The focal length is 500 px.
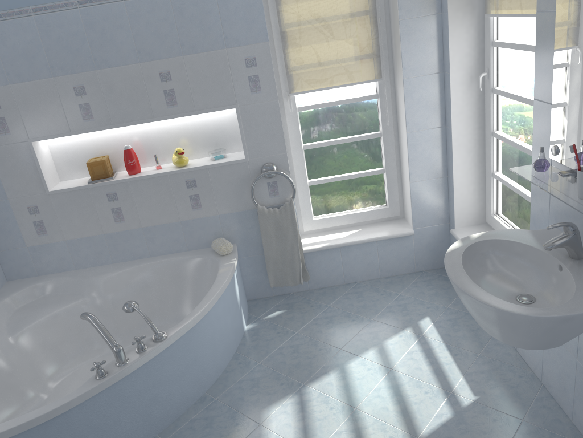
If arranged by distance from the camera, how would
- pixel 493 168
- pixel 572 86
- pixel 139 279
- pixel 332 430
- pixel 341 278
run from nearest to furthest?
pixel 572 86, pixel 332 430, pixel 493 168, pixel 139 279, pixel 341 278

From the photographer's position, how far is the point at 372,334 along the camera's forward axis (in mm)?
2970

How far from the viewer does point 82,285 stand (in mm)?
3228

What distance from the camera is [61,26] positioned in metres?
2.81

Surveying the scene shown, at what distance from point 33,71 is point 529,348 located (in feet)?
9.42

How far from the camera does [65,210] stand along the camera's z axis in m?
3.21

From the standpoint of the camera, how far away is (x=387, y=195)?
3525mm

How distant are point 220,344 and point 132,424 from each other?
64 cm

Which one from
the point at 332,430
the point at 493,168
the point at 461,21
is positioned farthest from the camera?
the point at 493,168

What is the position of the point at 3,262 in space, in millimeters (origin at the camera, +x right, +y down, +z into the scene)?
(-1891, 282, 3317)

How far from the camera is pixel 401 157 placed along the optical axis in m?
3.39

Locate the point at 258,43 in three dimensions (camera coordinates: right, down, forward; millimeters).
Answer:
(-192, -1012, 2918)

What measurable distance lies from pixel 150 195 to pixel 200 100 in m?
0.69

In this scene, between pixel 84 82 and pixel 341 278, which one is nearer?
pixel 84 82

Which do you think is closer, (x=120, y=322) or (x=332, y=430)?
(x=332, y=430)

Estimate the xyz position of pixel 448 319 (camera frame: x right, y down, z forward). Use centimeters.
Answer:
(93, 60, 299)

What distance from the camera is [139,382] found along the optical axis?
2.37 meters

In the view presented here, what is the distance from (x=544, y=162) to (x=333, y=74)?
5.29 ft

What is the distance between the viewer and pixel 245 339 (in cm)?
312

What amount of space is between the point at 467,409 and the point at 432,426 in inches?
7.5

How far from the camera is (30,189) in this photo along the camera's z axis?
3.15 metres

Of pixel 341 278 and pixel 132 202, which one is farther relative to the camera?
pixel 341 278

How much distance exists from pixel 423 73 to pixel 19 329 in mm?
2818
